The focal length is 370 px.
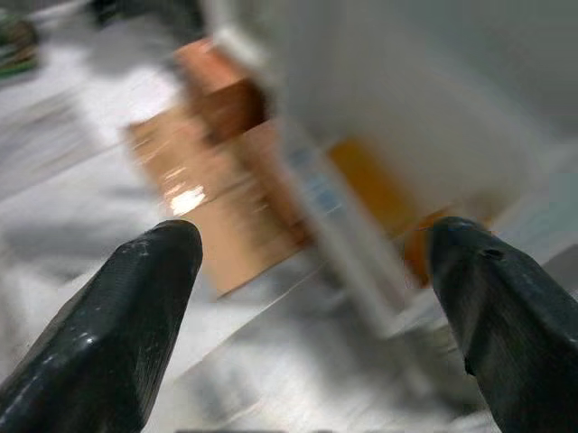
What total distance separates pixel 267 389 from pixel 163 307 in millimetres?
694

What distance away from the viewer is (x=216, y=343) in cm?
73.8

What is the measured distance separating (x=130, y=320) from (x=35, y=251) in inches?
37.74

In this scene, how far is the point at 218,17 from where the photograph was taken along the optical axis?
0.85m

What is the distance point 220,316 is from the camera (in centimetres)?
77.1

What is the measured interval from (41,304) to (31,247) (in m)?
0.15

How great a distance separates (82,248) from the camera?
84.3cm

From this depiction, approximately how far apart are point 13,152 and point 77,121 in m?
0.18

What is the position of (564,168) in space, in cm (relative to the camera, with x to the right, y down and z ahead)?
(15.0, -2.6, 19.9)

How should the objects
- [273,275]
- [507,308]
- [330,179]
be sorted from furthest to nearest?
[273,275], [330,179], [507,308]

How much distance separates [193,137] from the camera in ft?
3.34

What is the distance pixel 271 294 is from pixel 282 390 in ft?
0.64

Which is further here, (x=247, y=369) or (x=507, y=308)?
(x=247, y=369)

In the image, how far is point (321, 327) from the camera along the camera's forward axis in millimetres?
777

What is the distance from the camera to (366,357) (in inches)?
29.42

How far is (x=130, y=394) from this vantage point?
63 mm

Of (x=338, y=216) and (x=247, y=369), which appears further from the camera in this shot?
(x=247, y=369)

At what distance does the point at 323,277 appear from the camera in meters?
0.84

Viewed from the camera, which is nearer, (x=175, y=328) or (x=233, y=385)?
(x=175, y=328)

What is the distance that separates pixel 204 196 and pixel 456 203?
26.05 inches

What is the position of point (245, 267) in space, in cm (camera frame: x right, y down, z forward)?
(-10.1, 11.5, 82.9)

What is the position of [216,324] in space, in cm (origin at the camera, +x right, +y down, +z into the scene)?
(-15.2, 22.3, 76.0)

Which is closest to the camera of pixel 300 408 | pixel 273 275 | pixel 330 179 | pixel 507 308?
pixel 507 308
